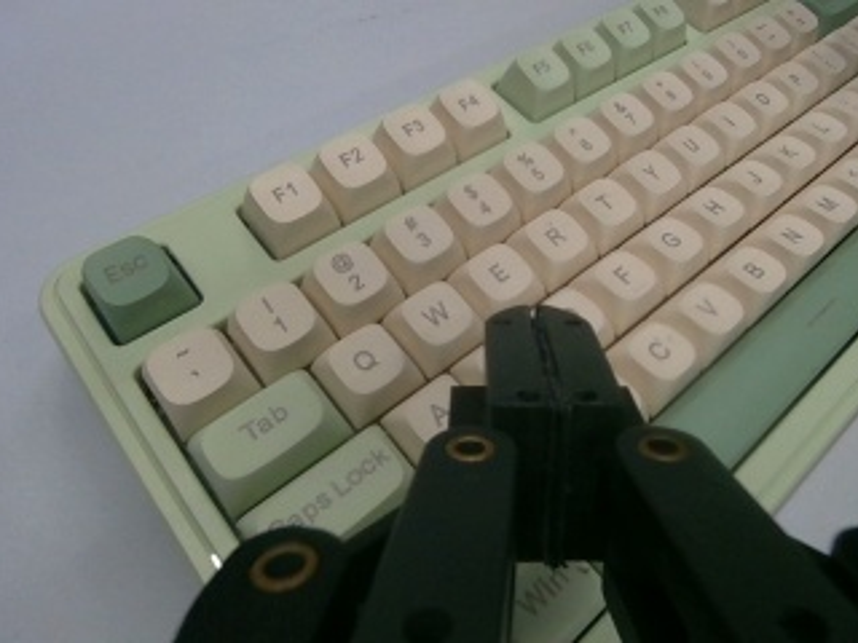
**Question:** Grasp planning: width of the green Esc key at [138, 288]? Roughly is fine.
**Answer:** 17 mm

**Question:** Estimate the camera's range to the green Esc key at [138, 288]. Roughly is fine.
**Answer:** 121 mm

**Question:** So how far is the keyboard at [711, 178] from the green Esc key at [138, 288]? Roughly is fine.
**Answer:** 153 mm

